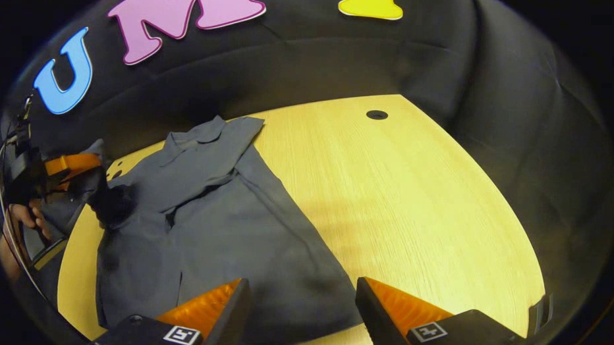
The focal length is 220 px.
Depth estimate for the surface at 206,93, please. Answer in meters. 0.490 m
I'd like to know the distance between the grey garment at 217,228 and the surface at 365,158. Answer in meters. 0.295 m
Of the surface at 419,83 and the grey garment at 217,228, is the latter farther from the camera? Reply YES or NO. NO
How far off is the surface at 317,87 from whoever took this picture? Answer in meters. 0.556 m
Find the depth of the table at 401,215. Answer in meters. 0.281 m
How far from the surface at 206,93 is the surface at 155,249? Answer in meters. 0.449 m
